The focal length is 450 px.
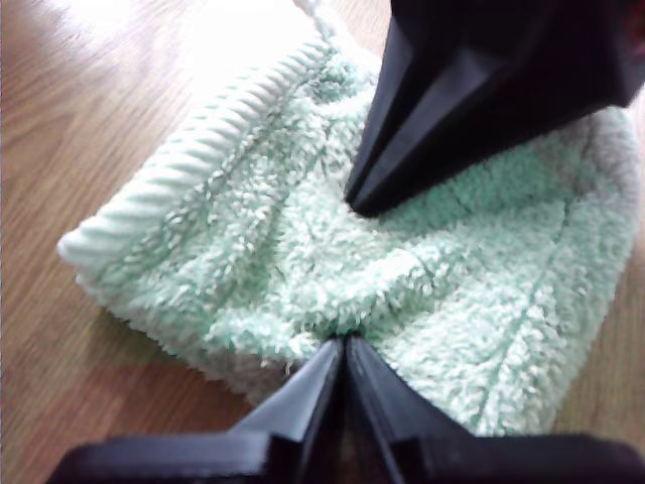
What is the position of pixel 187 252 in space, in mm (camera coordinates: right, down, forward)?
(-39, 1, 124)

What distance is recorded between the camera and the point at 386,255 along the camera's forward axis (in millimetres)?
139

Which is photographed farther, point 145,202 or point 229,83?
point 229,83

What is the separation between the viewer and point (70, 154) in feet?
0.592

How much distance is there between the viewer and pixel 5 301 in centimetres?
14.5

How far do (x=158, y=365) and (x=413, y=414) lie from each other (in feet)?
0.270

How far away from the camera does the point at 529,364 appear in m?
0.119

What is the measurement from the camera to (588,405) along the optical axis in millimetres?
130

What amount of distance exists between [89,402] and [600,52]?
0.163m

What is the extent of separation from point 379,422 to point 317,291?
5.2 cm

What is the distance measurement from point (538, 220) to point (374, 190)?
5.5cm

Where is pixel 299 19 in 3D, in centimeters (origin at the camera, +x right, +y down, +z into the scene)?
(-1.5, -11.7, 23.6)

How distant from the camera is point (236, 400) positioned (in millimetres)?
129

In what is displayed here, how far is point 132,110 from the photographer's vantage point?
0.195 metres

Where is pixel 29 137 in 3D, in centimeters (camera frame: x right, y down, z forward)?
(-12.1, -4.4, 18.5)

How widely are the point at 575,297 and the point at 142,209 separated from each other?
0.122m

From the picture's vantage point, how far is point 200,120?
13.9cm

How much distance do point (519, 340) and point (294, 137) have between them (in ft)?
0.306

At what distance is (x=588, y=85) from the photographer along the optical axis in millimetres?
129

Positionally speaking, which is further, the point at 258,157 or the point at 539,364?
the point at 258,157

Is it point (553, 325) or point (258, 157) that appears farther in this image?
point (258, 157)
